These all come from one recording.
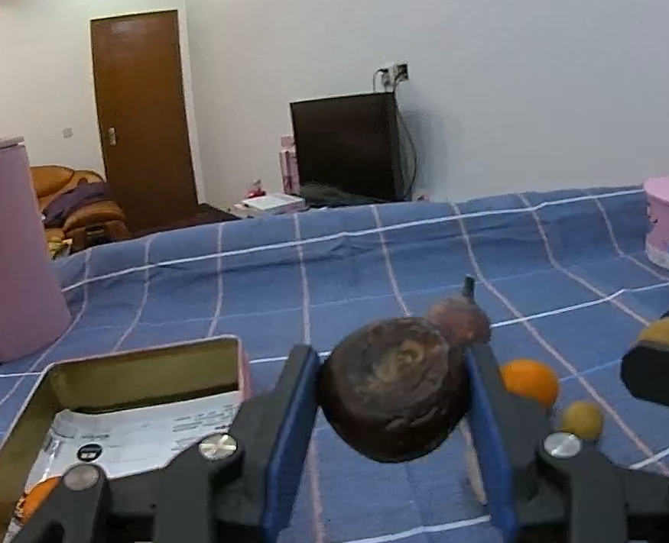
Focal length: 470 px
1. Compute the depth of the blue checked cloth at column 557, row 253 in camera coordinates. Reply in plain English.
Looking through the camera, the blue checked cloth at column 557, row 253 is about 18.7 inches away.
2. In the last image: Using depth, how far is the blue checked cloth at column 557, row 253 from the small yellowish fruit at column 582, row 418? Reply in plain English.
The distance of the blue checked cloth at column 557, row 253 from the small yellowish fruit at column 582, row 418 is about 11.8 inches.
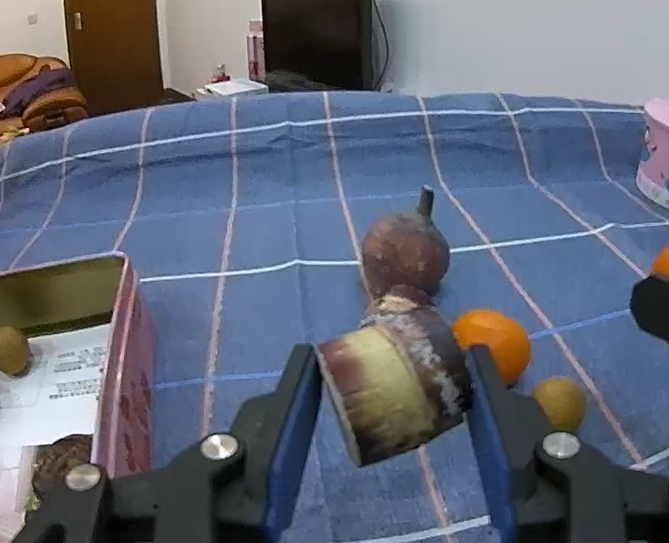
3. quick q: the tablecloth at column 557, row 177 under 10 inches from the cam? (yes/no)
No
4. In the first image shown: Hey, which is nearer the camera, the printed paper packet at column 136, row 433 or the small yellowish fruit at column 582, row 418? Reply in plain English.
The printed paper packet at column 136, row 433 and the small yellowish fruit at column 582, row 418 differ in depth, and the closer of them is the small yellowish fruit.
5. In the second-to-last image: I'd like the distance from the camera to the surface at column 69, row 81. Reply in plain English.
The surface at column 69, row 81 lies at roughly 138.2 inches from the camera.
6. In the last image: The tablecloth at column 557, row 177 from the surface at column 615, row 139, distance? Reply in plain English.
The Euclidean distance from the tablecloth at column 557, row 177 to the surface at column 615, row 139 measures 3.7 inches.
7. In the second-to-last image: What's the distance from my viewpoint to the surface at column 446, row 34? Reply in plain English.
Looking through the camera, the surface at column 446, row 34 is about 57.5 inches away.
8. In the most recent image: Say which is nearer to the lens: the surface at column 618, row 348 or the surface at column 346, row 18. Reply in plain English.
Of the surface at column 618, row 348 and the surface at column 346, row 18, the camera is closer to the surface at column 618, row 348.
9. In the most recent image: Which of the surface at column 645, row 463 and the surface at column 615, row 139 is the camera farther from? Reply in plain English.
Checking the surface at column 645, row 463 against the surface at column 615, row 139, the farther from the camera turns out to be the surface at column 615, row 139.
